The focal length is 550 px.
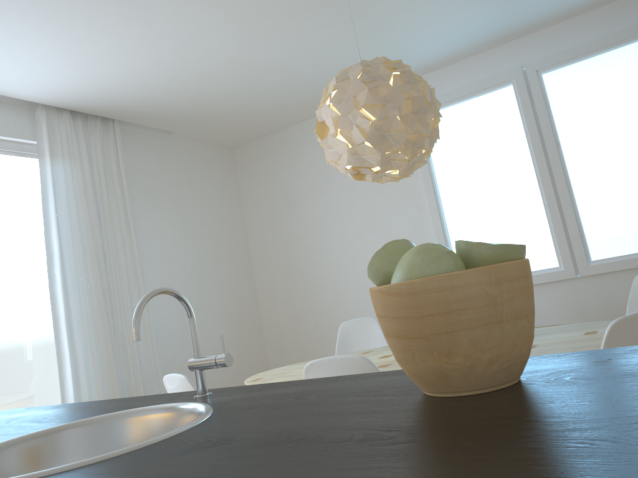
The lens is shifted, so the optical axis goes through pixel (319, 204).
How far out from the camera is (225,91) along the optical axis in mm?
4101

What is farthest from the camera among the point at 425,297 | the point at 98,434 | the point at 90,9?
the point at 90,9

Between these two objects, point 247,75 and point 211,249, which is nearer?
point 247,75

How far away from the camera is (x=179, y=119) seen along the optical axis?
448 cm

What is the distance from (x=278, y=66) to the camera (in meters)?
3.84

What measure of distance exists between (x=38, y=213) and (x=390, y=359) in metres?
2.54

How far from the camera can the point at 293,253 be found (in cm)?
511

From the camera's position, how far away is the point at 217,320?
476cm

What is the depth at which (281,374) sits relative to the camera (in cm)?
295

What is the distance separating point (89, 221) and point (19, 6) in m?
1.59

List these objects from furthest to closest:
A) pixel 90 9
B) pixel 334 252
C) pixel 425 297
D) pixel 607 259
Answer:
pixel 334 252 > pixel 607 259 > pixel 90 9 > pixel 425 297

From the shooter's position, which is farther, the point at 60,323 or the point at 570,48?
the point at 570,48

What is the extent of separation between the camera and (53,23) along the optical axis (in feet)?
9.26

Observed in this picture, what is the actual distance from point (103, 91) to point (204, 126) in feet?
3.75

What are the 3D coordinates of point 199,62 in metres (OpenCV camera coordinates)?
(-0.77, -0.91, 3.55)

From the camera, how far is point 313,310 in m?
4.97

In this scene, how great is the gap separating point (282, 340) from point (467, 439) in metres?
4.80

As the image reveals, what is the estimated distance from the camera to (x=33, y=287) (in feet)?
11.7

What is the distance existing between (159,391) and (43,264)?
121 centimetres

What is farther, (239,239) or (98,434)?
(239,239)

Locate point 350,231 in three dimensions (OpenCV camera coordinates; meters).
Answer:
(0.27, 0.24, 4.81)

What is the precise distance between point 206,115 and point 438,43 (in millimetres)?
1905

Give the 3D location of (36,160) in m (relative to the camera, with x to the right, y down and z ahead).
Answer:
(-1.95, -0.30, 3.80)
